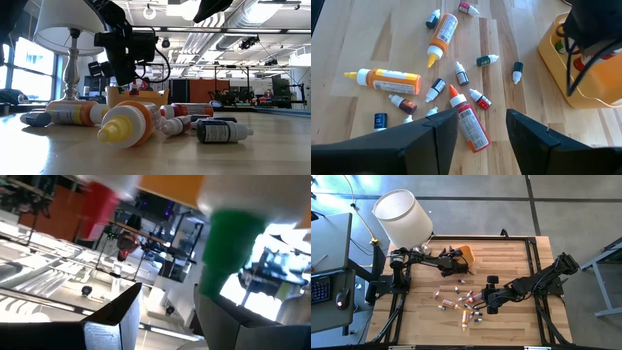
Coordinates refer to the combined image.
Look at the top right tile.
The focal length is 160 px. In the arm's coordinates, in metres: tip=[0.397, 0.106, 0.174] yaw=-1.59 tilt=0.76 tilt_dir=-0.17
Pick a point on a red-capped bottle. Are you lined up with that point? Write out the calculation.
Red-capped bottle: pixel (470, 119)
Spot straight below the gripper: (460, 137)
Gap right in the picture ≈ 0.011 m
Gap up in the picture ≈ 0.026 m
Picture right, in the arm's axes = (cos(yaw), sin(yaw)) = (cos(-1.59), sin(-1.59)) = (-0.019, -1.000)
Picture up, in the arm's axes = (-sin(yaw), cos(yaw)) = (1.000, -0.019)
Move = gap right * picture right + gap up * picture up = 0.011 * (-0.019, -1.000) + 0.026 * (1.000, -0.019) = (0.026, -0.011) m
Goal = tip + move = (0.397, 0.106) + (0.026, -0.011) = (0.423, 0.095) m
Length of the move = sqrt(0.026^2 + (-0.011)^2) = 0.028 m
Lined up (within 0.02 m)? 0.028 >= 0.02, so no
